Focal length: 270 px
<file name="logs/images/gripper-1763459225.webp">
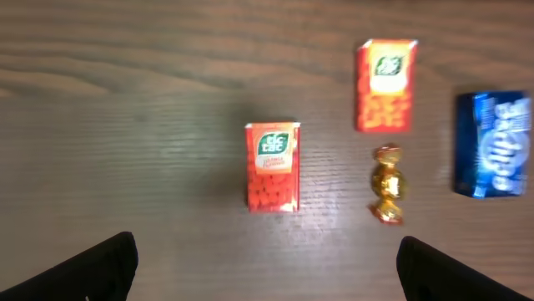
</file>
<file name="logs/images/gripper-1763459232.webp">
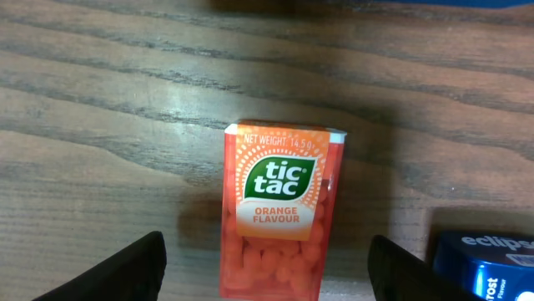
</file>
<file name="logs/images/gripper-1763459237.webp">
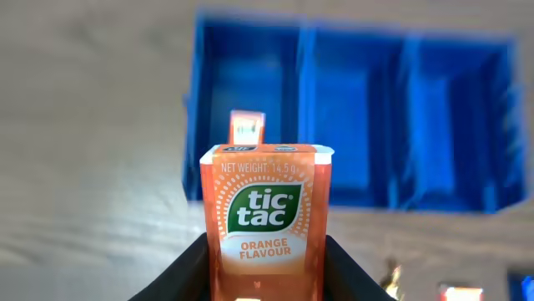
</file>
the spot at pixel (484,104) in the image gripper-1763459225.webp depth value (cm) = 18.7
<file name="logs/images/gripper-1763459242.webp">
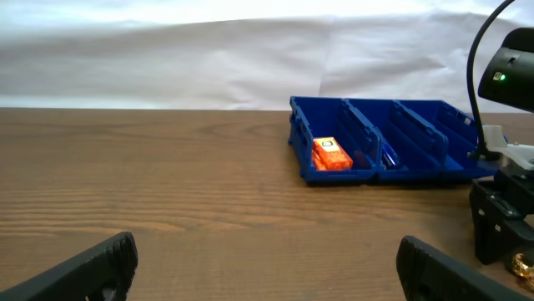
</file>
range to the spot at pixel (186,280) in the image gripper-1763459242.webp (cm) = 26.4
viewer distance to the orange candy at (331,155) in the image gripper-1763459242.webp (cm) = 39.1
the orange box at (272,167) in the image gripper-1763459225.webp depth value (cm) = 18.9
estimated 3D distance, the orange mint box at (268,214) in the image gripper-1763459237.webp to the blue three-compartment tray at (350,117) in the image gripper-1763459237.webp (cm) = 25.6
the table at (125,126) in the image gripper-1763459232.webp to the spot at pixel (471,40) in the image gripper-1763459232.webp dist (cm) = 12.6
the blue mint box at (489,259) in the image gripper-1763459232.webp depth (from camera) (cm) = 8.6
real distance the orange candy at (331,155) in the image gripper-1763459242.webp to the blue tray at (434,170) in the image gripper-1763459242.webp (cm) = 15.0
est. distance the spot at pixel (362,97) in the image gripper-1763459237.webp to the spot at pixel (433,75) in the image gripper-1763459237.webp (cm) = 9.0
